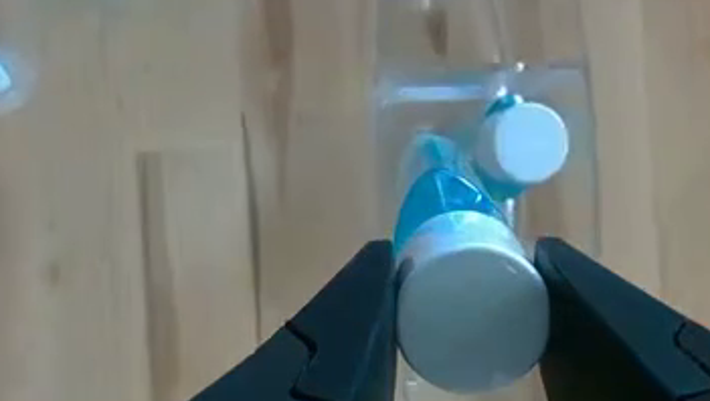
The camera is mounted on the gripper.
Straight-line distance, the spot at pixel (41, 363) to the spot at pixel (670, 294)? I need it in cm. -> About 26.1cm.
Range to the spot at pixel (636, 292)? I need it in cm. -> About 8.3cm.
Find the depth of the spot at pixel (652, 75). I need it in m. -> About 0.273m.
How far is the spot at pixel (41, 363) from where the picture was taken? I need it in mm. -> About 272mm.
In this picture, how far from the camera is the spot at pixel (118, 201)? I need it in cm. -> About 27.0cm.
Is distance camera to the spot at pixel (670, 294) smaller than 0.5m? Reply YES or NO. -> YES.
